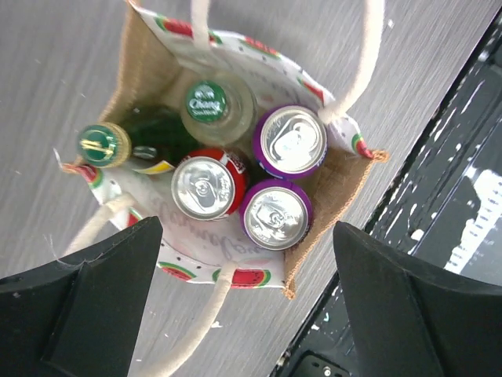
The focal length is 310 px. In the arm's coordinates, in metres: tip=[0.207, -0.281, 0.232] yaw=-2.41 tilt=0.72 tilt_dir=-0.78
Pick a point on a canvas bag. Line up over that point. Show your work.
Canvas bag: pixel (165, 53)
Going straight down, the gripper lands at: (254, 189)
Offset right in the picture ≈ -0.083 m
Offset up in the picture ≈ 0.117 m
Picture right, in the arm's axes = (cos(yaw), sin(yaw)) = (cos(-2.41), sin(-2.41)) = (-0.744, -0.668)
Picture up, in the arm's axes = (-sin(yaw), cos(yaw)) = (0.668, -0.744)
Move = offset right * picture right + offset up * picture up = -0.083 * (-0.744, -0.668) + 0.117 * (0.668, -0.744) = (0.140, -0.032) m
New position = tip + move = (0.207, -0.281) + (0.140, -0.032) = (0.347, -0.313) m
Length of the move = sqrt(0.140^2 + (-0.032)^2) = 0.144 m
Lined up before moving (within 0.02 m)? 0.144 >= 0.02, so no
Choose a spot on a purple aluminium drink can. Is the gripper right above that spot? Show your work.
Purple aluminium drink can: pixel (276, 211)
Going straight down, the gripper lands at: (254, 189)
Offset right in the picture ≈ 0.019 m
Offset up in the picture ≈ -0.017 m
Picture right, in the arm's axes = (cos(yaw), sin(yaw)) = (cos(-2.41), sin(-2.41)) = (-0.744, -0.668)
Picture up, in the arm's axes = (-sin(yaw), cos(yaw)) = (0.668, -0.744)
Move = offset right * picture right + offset up * picture up = 0.019 * (-0.744, -0.668) + (-0.017) * (0.668, -0.744) = (-0.025, 0.000) m
New position = tip + move = (0.207, -0.281) + (-0.025, 0.000) = (0.182, -0.281) m
Length of the move = sqrt((-0.025)^2 + 0.000^2) = 0.025 m
Lined up (within 0.02 m)? 0.025 >= 0.02, so no
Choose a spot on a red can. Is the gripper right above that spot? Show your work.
Red can: pixel (212, 177)
Going straight down, the gripper lands at: (254, 189)
Offset right in the picture ≈ -0.035 m
Offset up in the picture ≈ 0.009 m
Picture right, in the arm's axes = (cos(yaw), sin(yaw)) = (cos(-2.41), sin(-2.41)) = (-0.744, -0.668)
Picture up, in the arm's axes = (-sin(yaw), cos(yaw)) = (0.668, -0.744)
Move = offset right * picture right + offset up * picture up = -0.035 * (-0.744, -0.668) + 0.009 * (0.668, -0.744) = (0.032, 0.017) m
New position = tip + move = (0.207, -0.281) + (0.032, 0.017) = (0.239, -0.264) m
Length of the move = sqrt(0.032^2 + 0.017^2) = 0.036 m
Lined up (within 0.02 m)? 0.036 >= 0.02, so no
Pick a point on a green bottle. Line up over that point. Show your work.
Green bottle: pixel (149, 141)
Going straight down, the gripper lands at: (254, 189)
Offset right in the picture ≈ -0.077 m
Offset up in the picture ≈ 0.038 m
Picture right, in the arm's axes = (cos(yaw), sin(yaw)) = (cos(-2.41), sin(-2.41)) = (-0.744, -0.668)
Picture up, in the arm's axes = (-sin(yaw), cos(yaw)) = (0.668, -0.744)
Move = offset right * picture right + offset up * picture up = -0.077 * (-0.744, -0.668) + 0.038 * (0.668, -0.744) = (0.083, 0.023) m
New position = tip + move = (0.207, -0.281) + (0.083, 0.023) = (0.290, -0.258) m
Length of the move = sqrt(0.083^2 + 0.023^2) = 0.086 m
Lined up before moving (within 0.02 m)? 0.086 >= 0.02, so no
